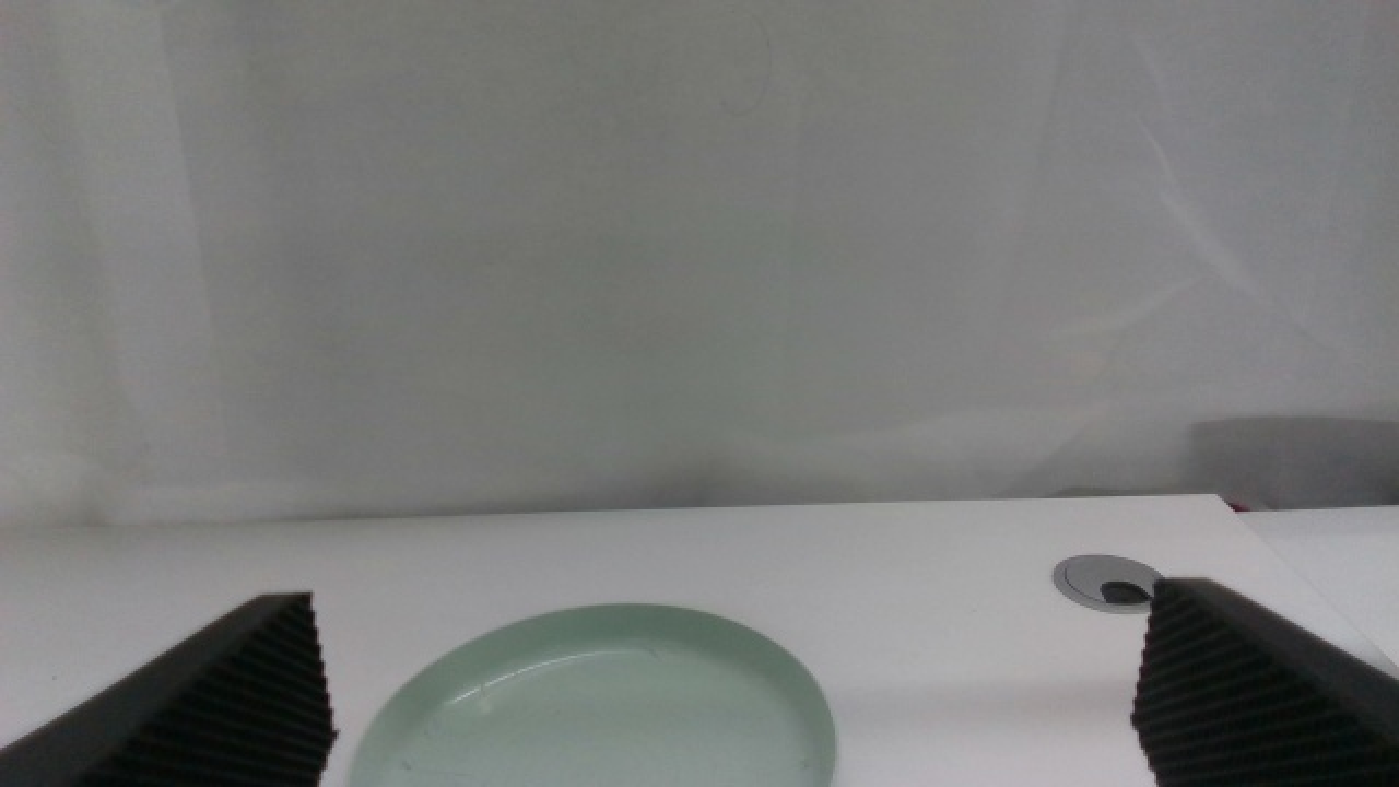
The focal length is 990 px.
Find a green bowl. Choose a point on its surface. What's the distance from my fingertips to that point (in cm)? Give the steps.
Where the fingertips would meet: at (755, 654), depth ≈ 11.9 cm
Green bowl: at (595, 705), depth ≈ 43.3 cm
Forward = object depth − fingertip depth = 43.3 − 11.9 = 31.4 cm
Right of the fingertips ≈ -5.2 cm
Down from the fingertips ≈ 10.5 cm
Straight-line distance = √(forward² + right² + down²) = √(31.4² + (-5.2)² + 10.5²) = 33.5 cm
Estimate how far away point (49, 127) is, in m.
0.53
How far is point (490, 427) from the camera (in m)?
0.60
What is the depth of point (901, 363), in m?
0.61
